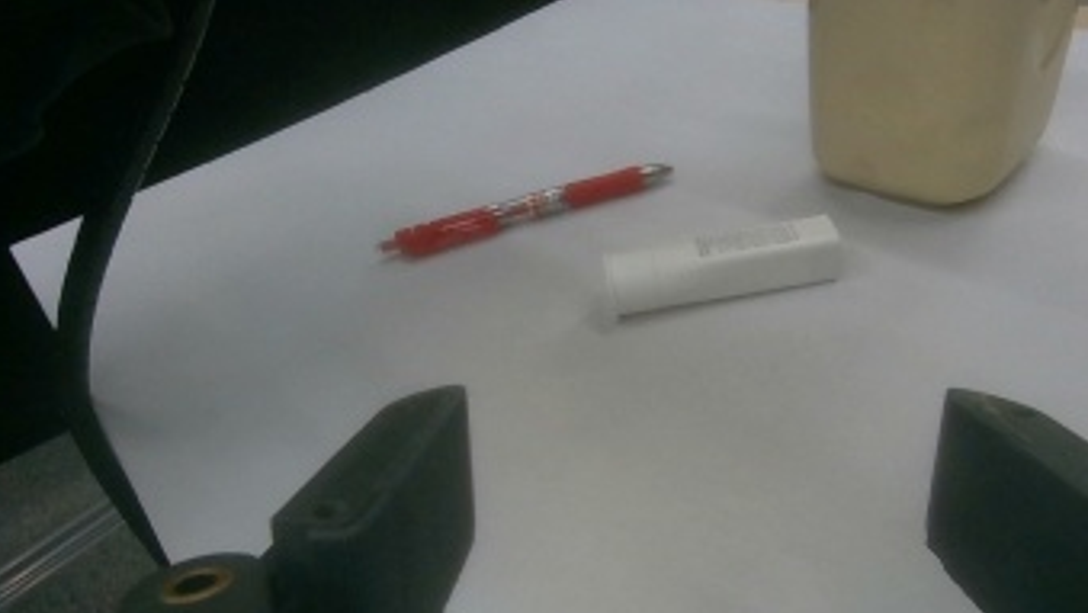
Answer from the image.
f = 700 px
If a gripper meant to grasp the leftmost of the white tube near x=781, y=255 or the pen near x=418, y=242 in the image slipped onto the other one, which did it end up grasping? the white tube
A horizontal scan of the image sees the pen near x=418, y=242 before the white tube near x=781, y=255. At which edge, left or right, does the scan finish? right
